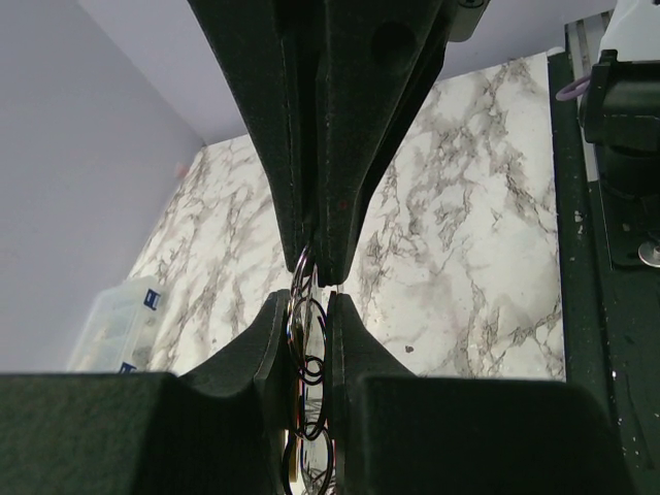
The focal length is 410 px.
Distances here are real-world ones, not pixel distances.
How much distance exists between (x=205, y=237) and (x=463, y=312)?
0.470 meters

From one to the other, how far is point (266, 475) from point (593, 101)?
0.360 meters

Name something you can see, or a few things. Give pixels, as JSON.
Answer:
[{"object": "keyring", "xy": [306, 332]}]

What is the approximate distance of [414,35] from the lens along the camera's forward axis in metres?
0.066

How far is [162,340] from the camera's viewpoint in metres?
0.600

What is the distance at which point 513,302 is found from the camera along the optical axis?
390 mm

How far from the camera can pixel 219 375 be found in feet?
0.244

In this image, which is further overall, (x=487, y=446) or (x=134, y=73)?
(x=134, y=73)

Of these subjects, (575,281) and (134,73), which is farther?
(134,73)

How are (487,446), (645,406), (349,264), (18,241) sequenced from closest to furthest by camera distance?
(487,446), (349,264), (645,406), (18,241)

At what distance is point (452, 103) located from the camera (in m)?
0.600

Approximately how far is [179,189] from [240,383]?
0.856m

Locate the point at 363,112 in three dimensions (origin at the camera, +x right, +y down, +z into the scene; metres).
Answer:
(0.006, -0.027, 0.079)

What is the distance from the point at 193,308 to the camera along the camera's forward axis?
1.998 ft

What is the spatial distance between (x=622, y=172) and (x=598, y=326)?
143mm

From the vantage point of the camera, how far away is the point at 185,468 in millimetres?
43

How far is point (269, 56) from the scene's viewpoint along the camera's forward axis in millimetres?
73

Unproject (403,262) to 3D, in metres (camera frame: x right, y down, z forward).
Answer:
(0.083, 0.012, 0.477)
